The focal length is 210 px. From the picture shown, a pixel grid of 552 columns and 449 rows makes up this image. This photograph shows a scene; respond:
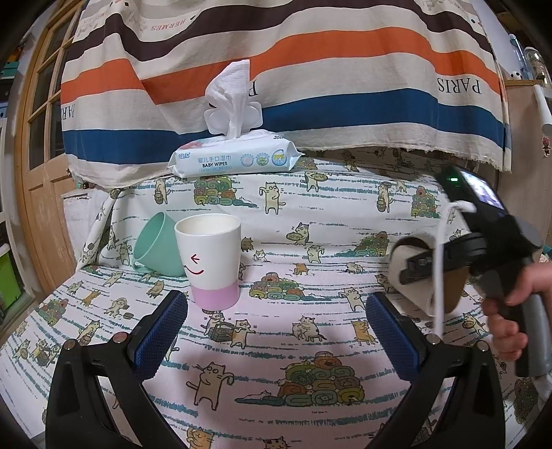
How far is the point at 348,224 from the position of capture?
0.34 meters

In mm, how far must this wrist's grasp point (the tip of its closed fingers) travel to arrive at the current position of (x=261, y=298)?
154

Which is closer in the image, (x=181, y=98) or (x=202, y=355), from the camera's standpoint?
(x=202, y=355)

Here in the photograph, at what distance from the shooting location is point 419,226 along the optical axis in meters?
0.35

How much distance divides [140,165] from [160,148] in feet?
0.16

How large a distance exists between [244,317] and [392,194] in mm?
316

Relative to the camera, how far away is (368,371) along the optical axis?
15.6 cm

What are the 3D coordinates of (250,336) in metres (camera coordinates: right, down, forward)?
(-0.026, 0.114, 0.208)

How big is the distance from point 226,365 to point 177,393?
57 millimetres

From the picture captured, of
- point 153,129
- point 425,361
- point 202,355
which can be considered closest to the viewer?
point 425,361

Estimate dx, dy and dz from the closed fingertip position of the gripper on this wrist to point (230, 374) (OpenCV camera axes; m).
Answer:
(-0.040, 0.097, 0.029)

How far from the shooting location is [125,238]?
348mm

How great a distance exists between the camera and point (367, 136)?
0.35 metres

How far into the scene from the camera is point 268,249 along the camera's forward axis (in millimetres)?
378

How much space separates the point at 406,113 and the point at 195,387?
1.517 ft

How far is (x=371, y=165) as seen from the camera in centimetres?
42.9

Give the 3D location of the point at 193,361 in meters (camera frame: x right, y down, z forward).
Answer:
(-0.079, 0.128, 0.168)

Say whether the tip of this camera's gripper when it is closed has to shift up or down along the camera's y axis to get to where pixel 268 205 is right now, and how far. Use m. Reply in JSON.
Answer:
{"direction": "up", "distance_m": 0.076}

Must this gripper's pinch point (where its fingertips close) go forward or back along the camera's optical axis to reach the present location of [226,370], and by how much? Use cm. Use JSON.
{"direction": "forward", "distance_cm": 3.3}

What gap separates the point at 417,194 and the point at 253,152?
0.31 meters

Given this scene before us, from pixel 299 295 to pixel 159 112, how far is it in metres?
0.40

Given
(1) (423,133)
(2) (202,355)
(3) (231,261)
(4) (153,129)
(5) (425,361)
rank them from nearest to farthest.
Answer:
(5) (425,361) → (2) (202,355) → (3) (231,261) → (1) (423,133) → (4) (153,129)

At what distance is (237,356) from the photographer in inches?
7.12

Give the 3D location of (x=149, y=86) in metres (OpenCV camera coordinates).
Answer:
(-0.238, -0.274, 0.282)

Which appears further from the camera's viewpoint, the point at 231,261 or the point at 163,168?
the point at 163,168

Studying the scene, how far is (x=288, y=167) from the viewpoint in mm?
331
